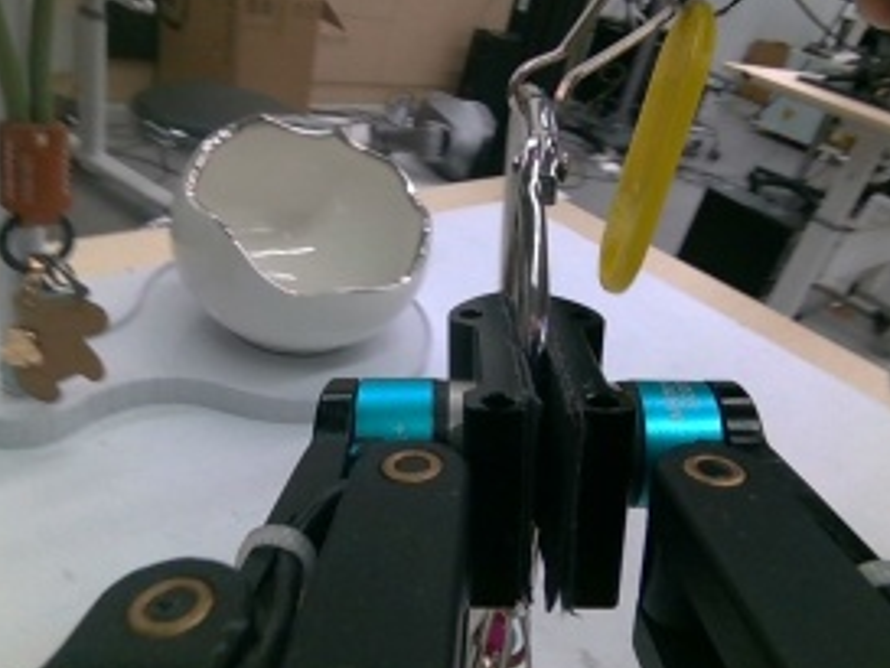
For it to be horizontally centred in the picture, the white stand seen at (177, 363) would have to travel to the right.
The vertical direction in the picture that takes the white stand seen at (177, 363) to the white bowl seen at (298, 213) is up.
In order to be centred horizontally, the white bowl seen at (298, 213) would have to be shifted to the right.
